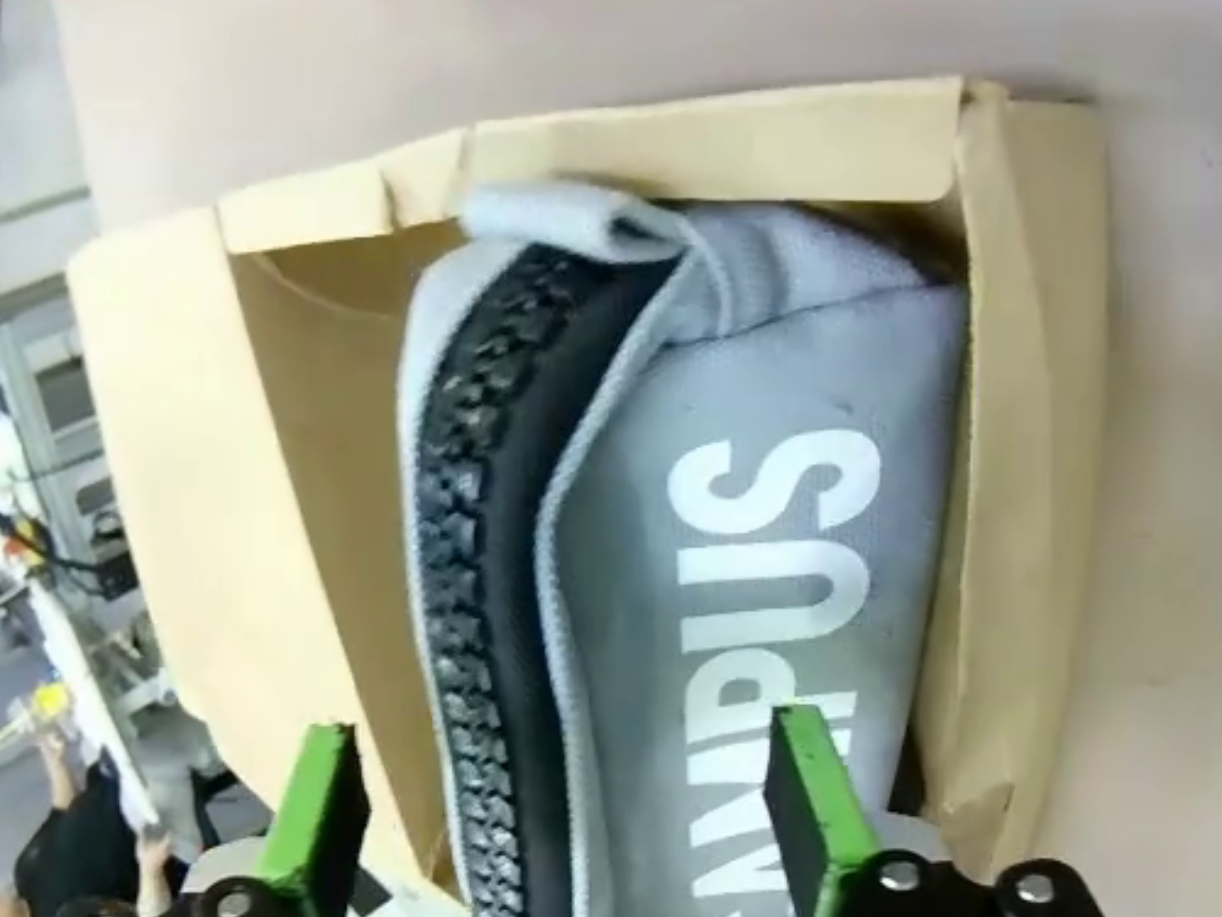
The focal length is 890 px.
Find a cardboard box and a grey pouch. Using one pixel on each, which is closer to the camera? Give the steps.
Cardboard box: at (243, 321), depth: about 22.1 cm
Grey pouch: at (697, 546), depth: about 14.1 cm
Compare the depths: 14.1 < 22.1
Answer: grey pouch
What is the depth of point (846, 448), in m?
0.130
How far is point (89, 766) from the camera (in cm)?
219.4
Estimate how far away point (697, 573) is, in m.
0.143
